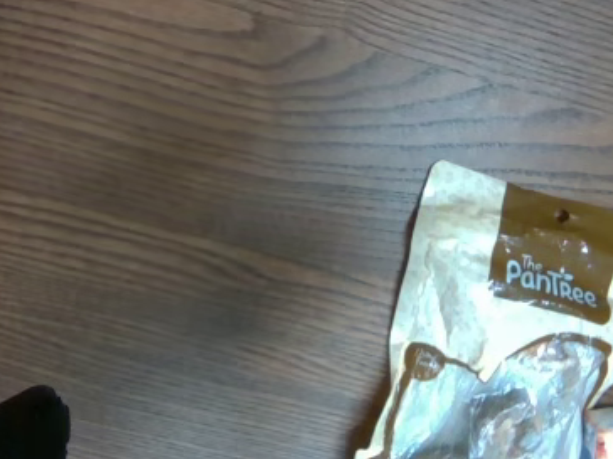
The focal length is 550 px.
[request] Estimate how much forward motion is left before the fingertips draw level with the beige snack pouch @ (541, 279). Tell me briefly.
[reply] 0.176 meters along the approach axis.
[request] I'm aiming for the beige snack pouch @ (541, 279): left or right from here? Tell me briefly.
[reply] From what I can see, right.
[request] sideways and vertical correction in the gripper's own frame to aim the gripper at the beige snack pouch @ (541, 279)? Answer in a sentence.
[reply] The gripper should go 0.102 meters to the right and 0.080 meters down.
